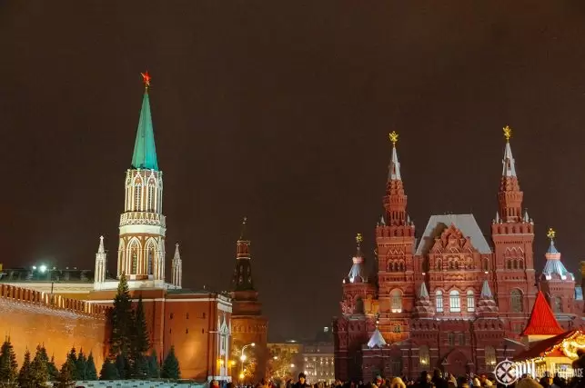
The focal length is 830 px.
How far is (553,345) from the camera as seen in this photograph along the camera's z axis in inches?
1320

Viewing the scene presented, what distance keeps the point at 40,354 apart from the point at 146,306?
102 feet

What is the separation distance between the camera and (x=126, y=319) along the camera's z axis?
73562mm

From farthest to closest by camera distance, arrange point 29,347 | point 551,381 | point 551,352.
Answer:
point 29,347, point 551,352, point 551,381

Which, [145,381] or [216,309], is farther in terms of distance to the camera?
[216,309]

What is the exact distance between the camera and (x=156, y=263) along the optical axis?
7944cm

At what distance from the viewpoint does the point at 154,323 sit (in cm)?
7706

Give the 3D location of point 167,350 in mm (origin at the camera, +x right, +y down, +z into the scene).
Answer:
(-11486, 14420, 76625)

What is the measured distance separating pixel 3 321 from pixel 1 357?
33.9 ft

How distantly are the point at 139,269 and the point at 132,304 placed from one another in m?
3.56

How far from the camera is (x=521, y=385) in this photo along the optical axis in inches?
516

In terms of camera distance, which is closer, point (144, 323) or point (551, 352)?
point (551, 352)

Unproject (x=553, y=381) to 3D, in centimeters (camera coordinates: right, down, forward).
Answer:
(681, 488, 2167)

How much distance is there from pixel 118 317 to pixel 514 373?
58.2 m

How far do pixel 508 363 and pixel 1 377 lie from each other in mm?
29024

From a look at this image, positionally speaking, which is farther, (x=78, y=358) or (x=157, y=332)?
(x=157, y=332)

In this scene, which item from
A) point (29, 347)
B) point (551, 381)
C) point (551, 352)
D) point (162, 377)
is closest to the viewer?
point (551, 381)

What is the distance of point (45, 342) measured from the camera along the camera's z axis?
195 ft

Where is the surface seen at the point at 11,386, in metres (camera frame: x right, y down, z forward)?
(-13.27, 9.10, 39.25)

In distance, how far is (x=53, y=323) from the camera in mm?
61281

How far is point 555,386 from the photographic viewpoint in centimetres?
1738

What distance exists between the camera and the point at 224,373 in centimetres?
7956

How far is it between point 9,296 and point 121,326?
784 inches
